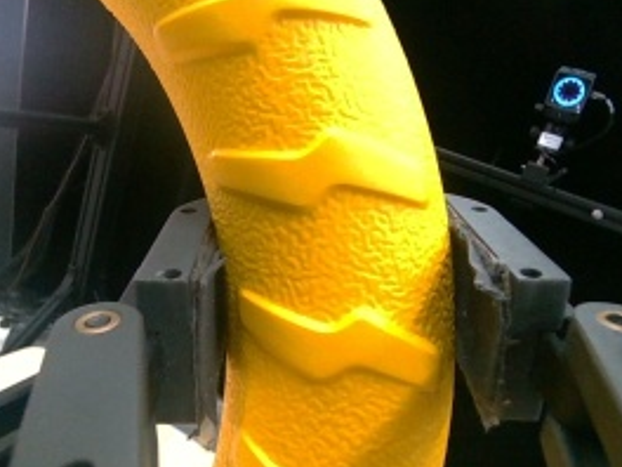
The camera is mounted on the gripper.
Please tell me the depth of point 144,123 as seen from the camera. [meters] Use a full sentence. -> The camera is separated from point 144,123 by 1.555 m.
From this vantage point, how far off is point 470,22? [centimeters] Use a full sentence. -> Point 470,22 appears at a camera distance of 110.6 cm.
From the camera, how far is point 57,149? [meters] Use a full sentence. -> The camera sees point 57,149 at a depth of 1.609 m.
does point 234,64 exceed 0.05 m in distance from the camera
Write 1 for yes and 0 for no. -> 1
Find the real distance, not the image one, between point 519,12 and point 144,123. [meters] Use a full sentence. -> The distance from point 519,12 to point 144,123 is 1.061 m.
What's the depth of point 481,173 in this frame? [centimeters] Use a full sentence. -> In camera coordinates, point 481,173 has a depth of 110.8 cm.
